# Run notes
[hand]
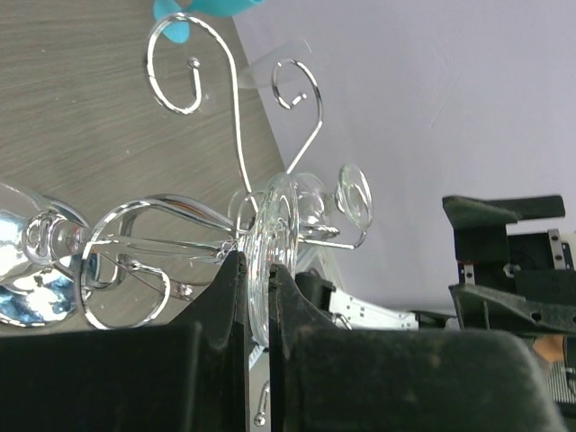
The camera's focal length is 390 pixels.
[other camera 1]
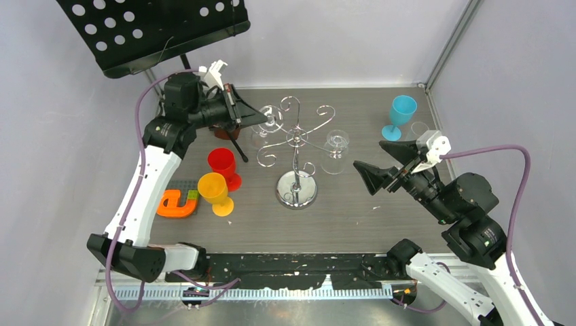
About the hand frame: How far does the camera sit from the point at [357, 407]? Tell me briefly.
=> Maybe 3.2 cm.
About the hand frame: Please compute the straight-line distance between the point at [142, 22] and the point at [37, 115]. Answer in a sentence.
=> The distance is about 24.3 cm.
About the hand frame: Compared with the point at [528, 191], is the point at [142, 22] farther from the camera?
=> Nope.
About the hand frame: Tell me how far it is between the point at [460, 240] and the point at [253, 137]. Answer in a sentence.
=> It's about 49.4 cm.
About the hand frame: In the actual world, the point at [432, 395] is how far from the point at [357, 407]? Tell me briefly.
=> About 0.6 cm apart.
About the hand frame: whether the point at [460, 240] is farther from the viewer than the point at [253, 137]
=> Nope.
